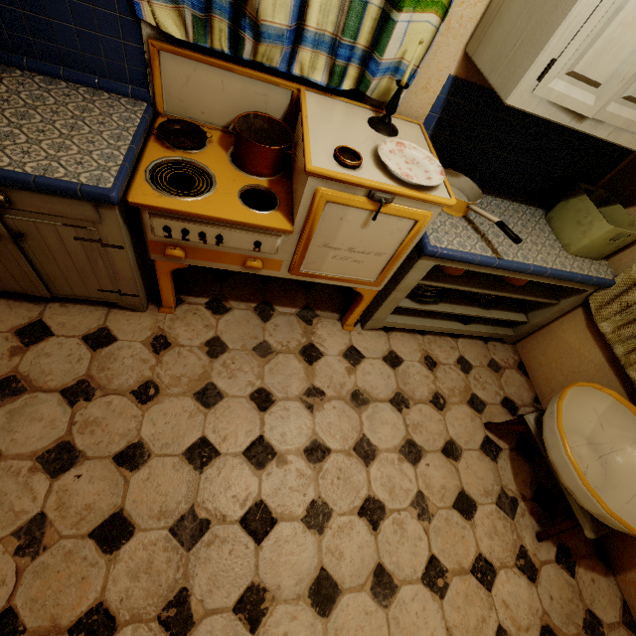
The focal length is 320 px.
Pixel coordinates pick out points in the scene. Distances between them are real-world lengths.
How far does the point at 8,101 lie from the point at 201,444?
61.2 inches

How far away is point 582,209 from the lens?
176 cm

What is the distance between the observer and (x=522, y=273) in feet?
5.63

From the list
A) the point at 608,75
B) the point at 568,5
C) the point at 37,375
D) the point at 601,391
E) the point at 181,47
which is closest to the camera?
the point at 568,5

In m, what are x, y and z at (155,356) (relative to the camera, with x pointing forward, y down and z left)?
(1.65, 0.20, 0.84)

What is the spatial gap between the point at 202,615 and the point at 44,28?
2.31 m

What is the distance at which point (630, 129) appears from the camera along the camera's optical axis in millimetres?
1219

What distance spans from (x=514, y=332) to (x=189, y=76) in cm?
251

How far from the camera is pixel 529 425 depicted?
1.72 m

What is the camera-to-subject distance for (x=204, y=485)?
4.66ft

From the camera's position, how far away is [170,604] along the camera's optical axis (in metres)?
1.20

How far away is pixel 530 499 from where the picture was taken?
185 centimetres

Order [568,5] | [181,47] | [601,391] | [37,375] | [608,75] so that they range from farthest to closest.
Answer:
[601,391] → [37,375] → [181,47] → [608,75] → [568,5]

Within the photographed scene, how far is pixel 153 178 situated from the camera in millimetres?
1259

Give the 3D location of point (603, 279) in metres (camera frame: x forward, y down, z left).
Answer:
(1.78, -0.21, -1.60)

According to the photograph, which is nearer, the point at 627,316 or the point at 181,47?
the point at 181,47

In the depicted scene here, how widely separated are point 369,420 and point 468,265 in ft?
3.27

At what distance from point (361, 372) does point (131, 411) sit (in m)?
1.24

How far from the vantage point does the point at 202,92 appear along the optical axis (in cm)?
140

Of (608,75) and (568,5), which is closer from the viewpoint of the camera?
(568,5)

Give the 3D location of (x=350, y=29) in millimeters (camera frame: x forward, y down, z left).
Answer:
(1224, -1111, -124)

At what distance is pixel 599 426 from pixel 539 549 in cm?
74

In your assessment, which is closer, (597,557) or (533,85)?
(533,85)
